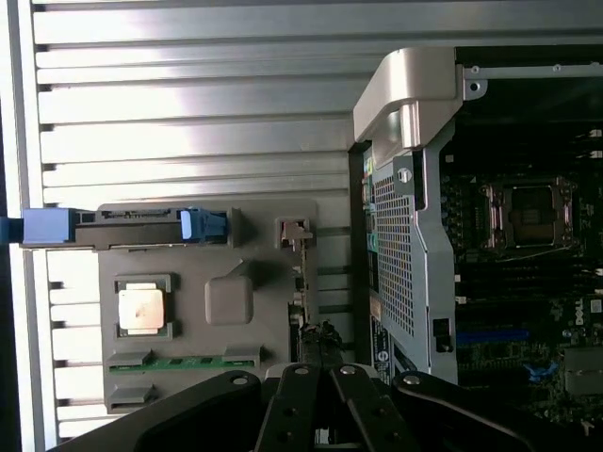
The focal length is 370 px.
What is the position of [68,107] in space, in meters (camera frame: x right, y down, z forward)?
(-0.237, -0.125, 0.374)

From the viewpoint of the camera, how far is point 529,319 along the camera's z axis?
0.370 metres

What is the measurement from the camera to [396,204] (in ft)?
0.882

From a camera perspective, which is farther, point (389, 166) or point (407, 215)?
point (389, 166)

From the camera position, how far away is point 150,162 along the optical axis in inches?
14.81

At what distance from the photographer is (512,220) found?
0.365 metres

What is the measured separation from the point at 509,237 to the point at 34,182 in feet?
1.571

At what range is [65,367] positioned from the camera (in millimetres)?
376

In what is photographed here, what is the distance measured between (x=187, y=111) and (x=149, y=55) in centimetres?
6.9

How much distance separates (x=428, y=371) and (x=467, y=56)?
0.185 meters

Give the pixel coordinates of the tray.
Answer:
(255, 272)

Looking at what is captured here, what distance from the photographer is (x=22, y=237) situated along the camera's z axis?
0.223m

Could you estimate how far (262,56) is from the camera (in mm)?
377

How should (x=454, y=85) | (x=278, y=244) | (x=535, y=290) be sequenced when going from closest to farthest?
(x=454, y=85)
(x=278, y=244)
(x=535, y=290)

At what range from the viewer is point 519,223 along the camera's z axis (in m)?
0.366

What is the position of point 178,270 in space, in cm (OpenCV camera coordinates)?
(-12.2, 4.1, 37.1)

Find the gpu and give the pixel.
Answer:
[303,302]

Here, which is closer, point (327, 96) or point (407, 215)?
point (407, 215)

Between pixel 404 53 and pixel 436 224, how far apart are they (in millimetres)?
103
